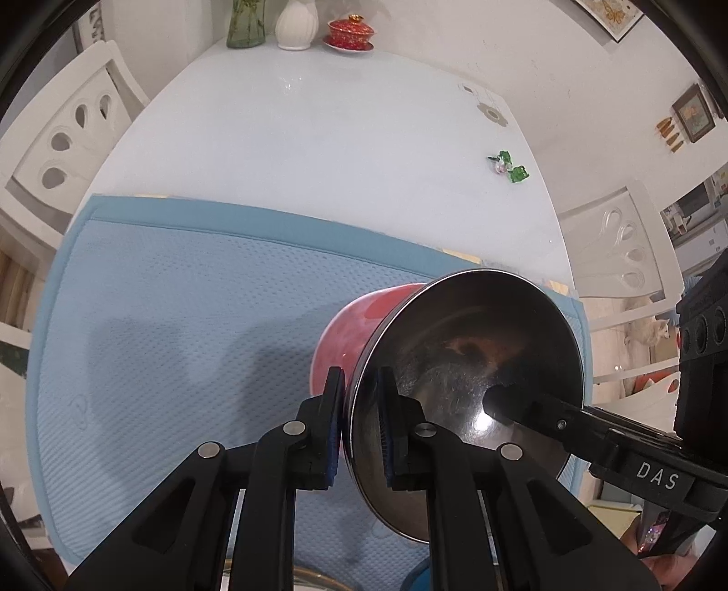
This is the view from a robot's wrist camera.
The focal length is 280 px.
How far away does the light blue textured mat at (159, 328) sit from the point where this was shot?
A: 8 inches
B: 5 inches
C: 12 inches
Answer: A
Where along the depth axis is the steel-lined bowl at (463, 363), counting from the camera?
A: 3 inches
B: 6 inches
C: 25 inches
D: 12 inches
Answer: B
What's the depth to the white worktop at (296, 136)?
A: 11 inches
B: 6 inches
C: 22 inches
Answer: A
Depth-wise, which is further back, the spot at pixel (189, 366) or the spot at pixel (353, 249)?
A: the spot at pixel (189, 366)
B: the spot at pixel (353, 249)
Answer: B
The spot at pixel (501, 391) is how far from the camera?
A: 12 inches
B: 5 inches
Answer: B
